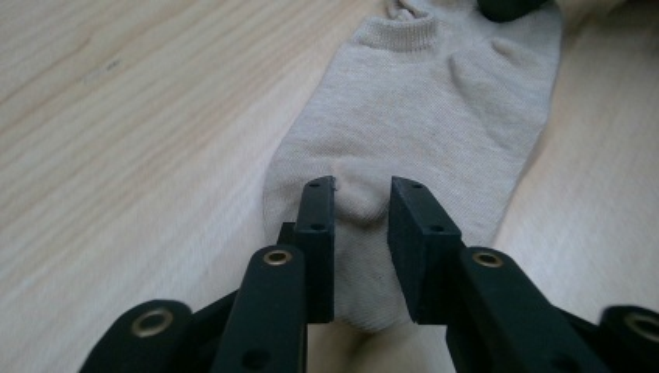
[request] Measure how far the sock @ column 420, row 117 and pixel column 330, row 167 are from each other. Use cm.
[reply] About 3.9 centimeters.
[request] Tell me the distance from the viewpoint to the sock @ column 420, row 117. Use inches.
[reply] About 4.8 inches.
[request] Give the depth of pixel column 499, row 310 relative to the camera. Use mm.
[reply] About 55 millimeters.
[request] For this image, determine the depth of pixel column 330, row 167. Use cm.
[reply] About 10.8 centimeters.
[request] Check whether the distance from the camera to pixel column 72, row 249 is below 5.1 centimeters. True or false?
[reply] False.
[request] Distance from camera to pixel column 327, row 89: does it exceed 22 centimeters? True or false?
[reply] False.
